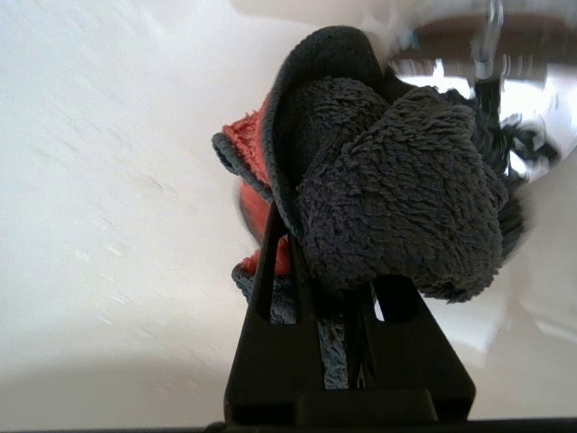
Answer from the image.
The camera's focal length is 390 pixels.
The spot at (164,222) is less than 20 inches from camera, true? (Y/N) Y
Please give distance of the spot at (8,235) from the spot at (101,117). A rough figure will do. 4 inches
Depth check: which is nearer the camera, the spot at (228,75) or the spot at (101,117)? The spot at (228,75)
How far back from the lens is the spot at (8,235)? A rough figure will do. 9 inches
